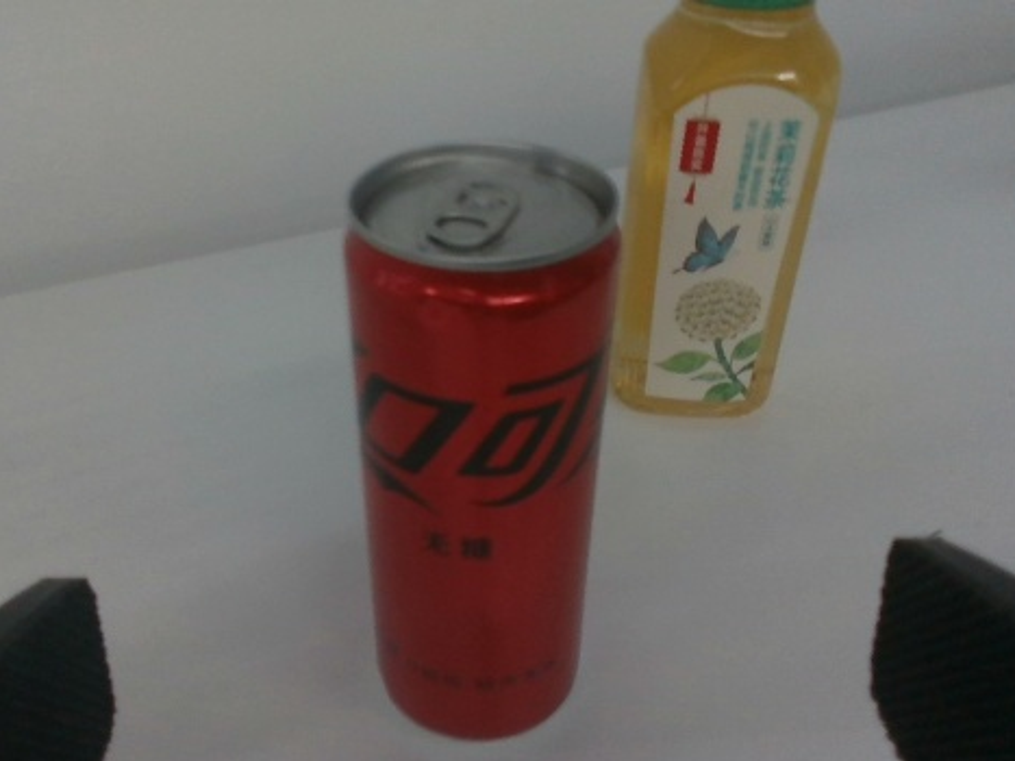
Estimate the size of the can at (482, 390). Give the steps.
Physical size ≈ 15.1 cm
Edge pixels: (482, 144), (482, 738)
Size in the image = 738 − 144 = 594 px
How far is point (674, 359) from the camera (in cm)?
35.8
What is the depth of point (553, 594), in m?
0.240
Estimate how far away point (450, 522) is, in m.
0.216
